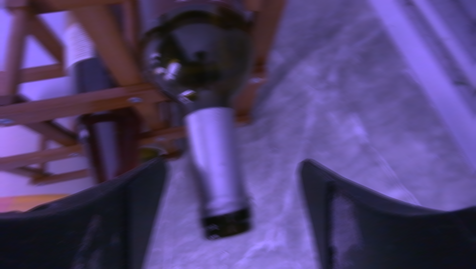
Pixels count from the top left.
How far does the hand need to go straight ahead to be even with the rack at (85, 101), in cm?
6.3

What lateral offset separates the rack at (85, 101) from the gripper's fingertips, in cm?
12.1 to the left

